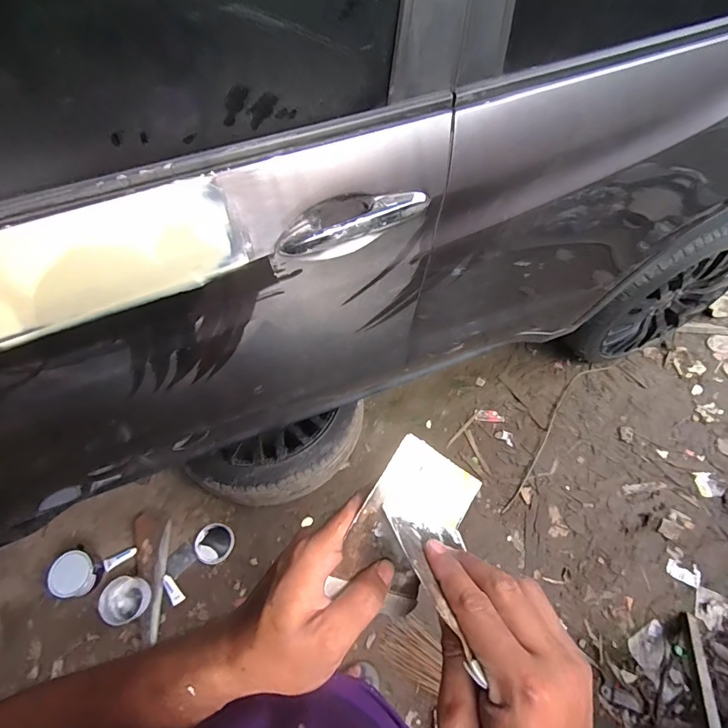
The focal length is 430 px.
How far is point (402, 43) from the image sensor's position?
0.598m

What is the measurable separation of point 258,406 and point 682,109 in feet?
3.540

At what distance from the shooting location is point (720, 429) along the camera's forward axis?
161.0 cm

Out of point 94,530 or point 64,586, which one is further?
point 94,530

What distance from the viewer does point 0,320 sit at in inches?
23.92

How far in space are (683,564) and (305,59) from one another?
172.3 cm

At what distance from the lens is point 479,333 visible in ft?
4.269

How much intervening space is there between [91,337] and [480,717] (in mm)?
679

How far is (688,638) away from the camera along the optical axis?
120.5cm

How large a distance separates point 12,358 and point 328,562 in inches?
24.86

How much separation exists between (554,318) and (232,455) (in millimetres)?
1060

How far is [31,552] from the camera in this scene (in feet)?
4.632

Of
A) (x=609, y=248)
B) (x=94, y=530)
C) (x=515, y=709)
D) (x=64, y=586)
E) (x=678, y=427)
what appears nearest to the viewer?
(x=515, y=709)

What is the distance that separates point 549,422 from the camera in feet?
5.536

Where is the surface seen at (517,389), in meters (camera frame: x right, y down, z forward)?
(0.618, 0.102, 1.744)

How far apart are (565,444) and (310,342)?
47.99 inches

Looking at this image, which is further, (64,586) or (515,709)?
(64,586)

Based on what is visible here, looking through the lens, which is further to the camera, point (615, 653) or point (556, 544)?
point (556, 544)

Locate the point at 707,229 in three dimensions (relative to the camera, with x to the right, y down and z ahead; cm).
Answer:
(95.2, -37.3, 119.7)

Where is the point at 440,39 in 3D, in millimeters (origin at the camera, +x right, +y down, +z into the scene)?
(108, -460, 612)

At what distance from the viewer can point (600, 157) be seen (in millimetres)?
784

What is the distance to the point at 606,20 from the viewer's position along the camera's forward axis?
2.300ft

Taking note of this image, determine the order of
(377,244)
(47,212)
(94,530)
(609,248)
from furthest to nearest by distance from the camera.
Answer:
1. (94,530)
2. (609,248)
3. (377,244)
4. (47,212)
